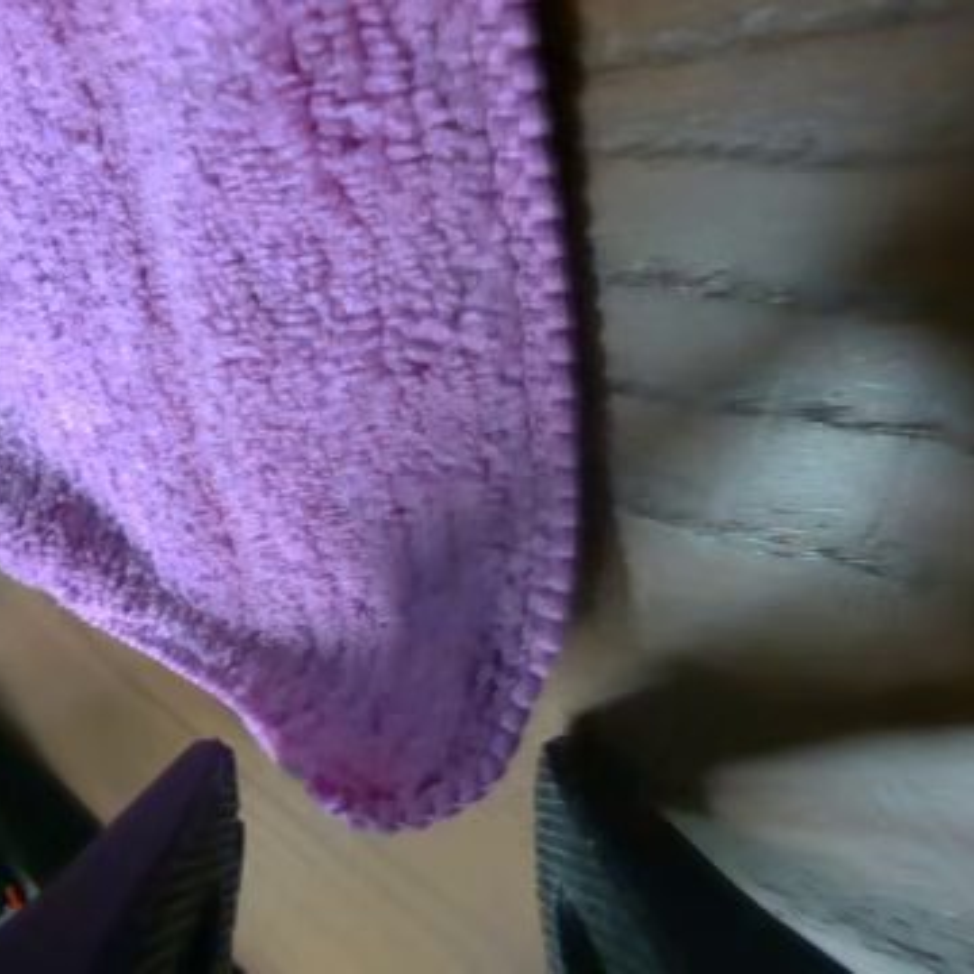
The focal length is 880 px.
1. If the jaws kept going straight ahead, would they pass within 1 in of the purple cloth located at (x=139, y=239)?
No.
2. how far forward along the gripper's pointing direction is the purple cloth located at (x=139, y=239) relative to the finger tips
That'd be 3.0 cm.
